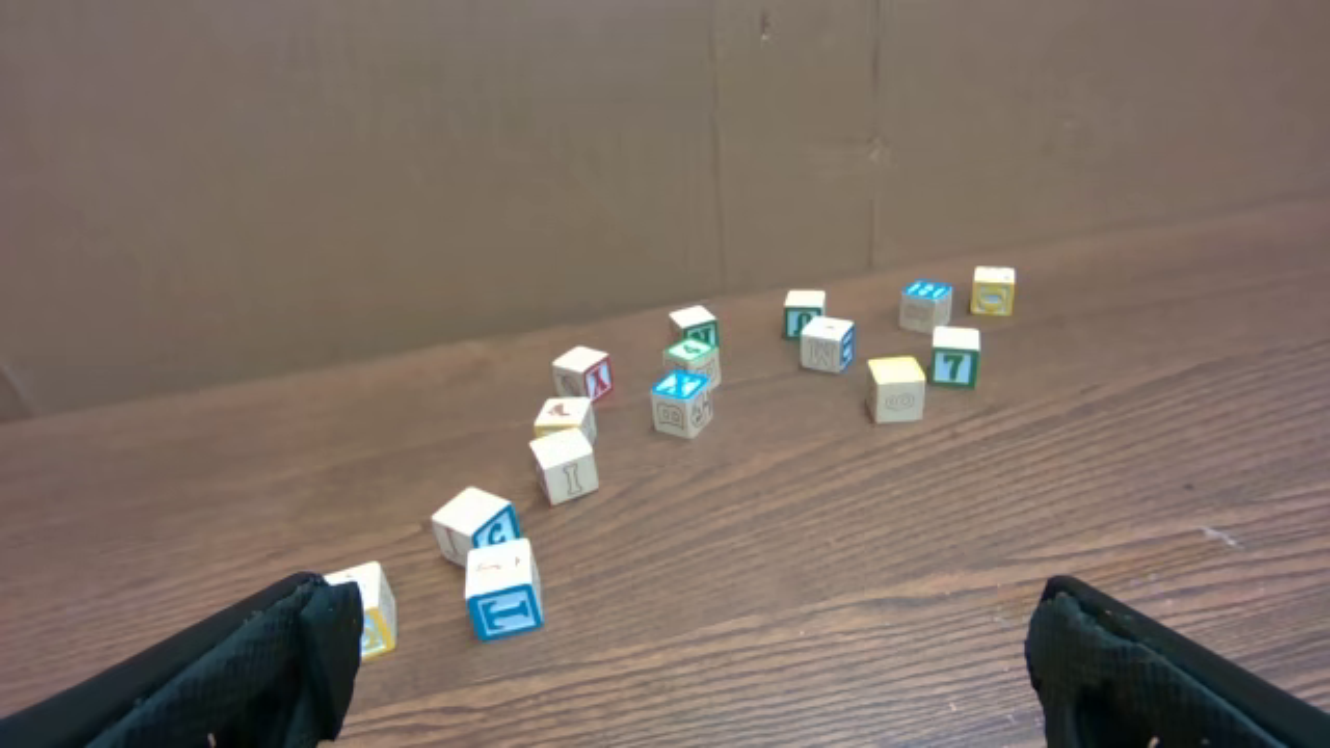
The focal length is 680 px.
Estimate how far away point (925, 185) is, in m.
0.64
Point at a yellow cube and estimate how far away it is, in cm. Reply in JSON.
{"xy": [994, 279], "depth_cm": 54.0}
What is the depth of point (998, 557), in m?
0.32
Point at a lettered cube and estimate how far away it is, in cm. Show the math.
Pixel: (506, 609)
Endpoints: (493, 547), (513, 634)
Size in pixels = √((513 − 493)² + (634 − 547)²) = 89 px
Actual size ≈ 4.1 cm
Depth = focal length × actual size / size in pixels = 680 × 4.1 / 89 = 31.3 cm
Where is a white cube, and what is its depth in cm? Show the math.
Pixel: (566, 458)
Endpoints: (555, 432), (577, 497)
Size in pixels = √((577 − 555)² + (497 − 432)²) = 69 px
Actual size ≈ 4.0 cm
Depth = focal length × actual size / size in pixels = 680 × 4.0 / 69 = 39.4 cm
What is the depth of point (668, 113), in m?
0.57
